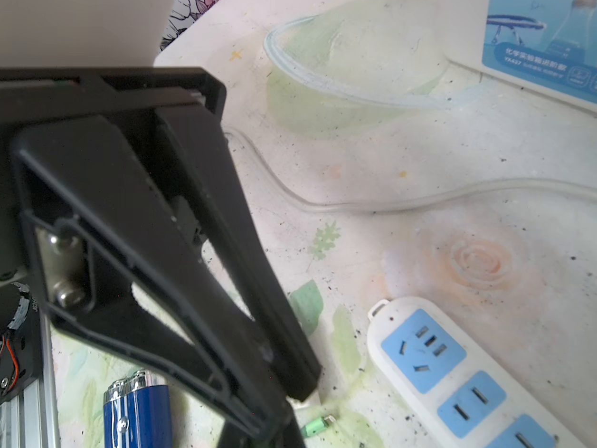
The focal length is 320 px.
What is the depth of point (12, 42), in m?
0.077
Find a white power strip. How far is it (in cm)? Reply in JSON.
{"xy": [480, 404], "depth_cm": 17.1}
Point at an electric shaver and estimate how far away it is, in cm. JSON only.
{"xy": [137, 423], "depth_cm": 24.6}
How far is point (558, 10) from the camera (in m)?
0.198
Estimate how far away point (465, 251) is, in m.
0.230
